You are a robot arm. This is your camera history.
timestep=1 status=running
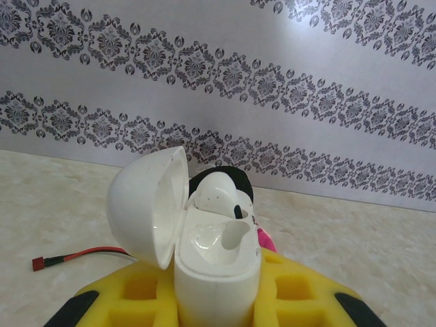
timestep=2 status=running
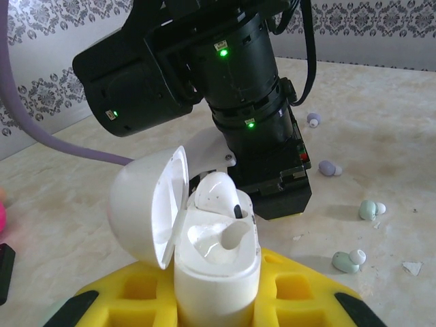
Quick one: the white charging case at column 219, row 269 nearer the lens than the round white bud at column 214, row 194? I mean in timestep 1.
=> yes
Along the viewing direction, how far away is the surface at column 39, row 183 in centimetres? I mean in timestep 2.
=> Roughly 40.9 centimeters from the viewpoint.
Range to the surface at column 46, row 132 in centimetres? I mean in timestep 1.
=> The camera is 42.3 centimeters from the surface at column 46, row 132.
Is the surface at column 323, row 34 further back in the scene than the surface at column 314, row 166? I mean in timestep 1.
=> no
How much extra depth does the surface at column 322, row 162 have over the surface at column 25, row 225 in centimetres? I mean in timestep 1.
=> I'd say 20.8 centimeters.
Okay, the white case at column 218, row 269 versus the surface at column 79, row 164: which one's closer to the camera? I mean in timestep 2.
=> That's the white case at column 218, row 269.
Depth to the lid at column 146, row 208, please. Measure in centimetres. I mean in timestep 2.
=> Approximately 5.7 centimeters.
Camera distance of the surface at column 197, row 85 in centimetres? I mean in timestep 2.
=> About 18.6 centimeters from the camera.
